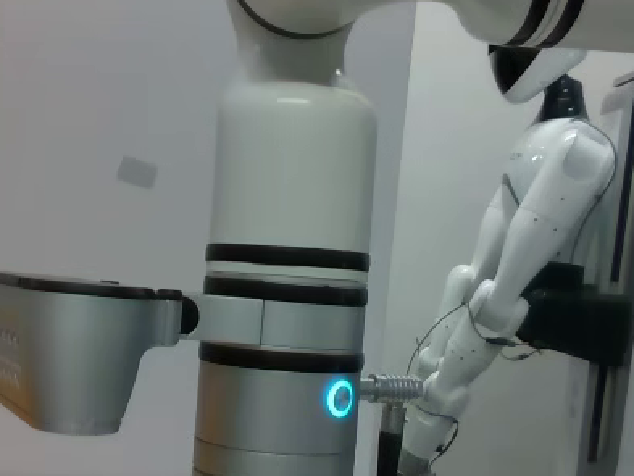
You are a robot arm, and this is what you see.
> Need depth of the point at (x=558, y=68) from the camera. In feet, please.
6.3 feet
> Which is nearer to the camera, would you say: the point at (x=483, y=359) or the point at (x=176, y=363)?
The point at (x=176, y=363)
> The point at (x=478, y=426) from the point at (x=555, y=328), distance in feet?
1.9 feet
